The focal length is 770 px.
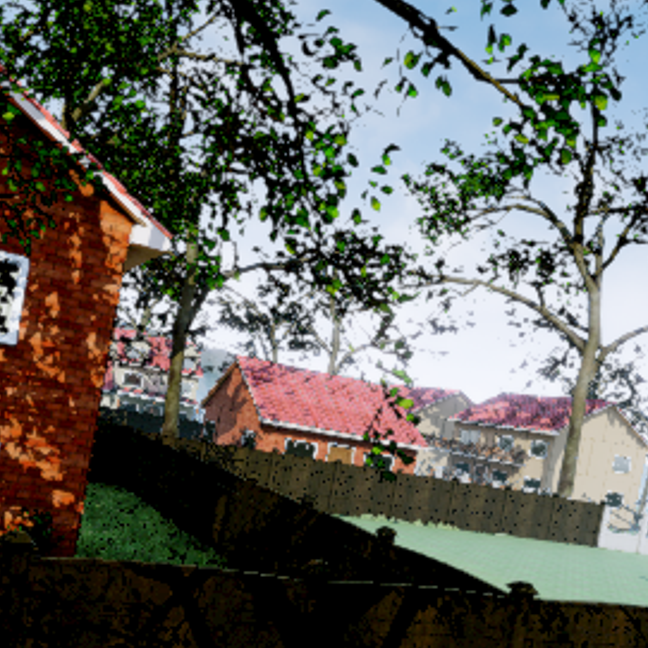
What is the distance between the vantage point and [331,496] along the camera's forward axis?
34.4 metres

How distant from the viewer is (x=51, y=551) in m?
12.1

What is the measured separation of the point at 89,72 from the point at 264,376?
2660cm

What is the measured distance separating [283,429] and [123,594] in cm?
3361

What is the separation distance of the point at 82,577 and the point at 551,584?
22353mm

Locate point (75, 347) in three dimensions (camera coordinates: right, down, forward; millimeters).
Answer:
(-4157, 482, 12518)

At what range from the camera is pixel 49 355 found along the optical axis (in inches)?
485

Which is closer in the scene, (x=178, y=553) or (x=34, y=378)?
(x=34, y=378)

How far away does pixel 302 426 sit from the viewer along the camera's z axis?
4068 cm

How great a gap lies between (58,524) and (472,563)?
62.4ft

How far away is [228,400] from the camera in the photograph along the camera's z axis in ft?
150

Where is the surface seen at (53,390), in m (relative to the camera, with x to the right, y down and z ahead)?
(-4.49, 1.18, 12.32)

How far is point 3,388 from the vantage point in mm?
11971

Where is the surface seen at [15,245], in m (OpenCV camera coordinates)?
(-4.94, -1.16, 12.20)

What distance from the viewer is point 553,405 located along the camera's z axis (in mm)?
66242

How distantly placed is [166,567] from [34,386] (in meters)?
5.73

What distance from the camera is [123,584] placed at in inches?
292

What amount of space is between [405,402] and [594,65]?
128 inches
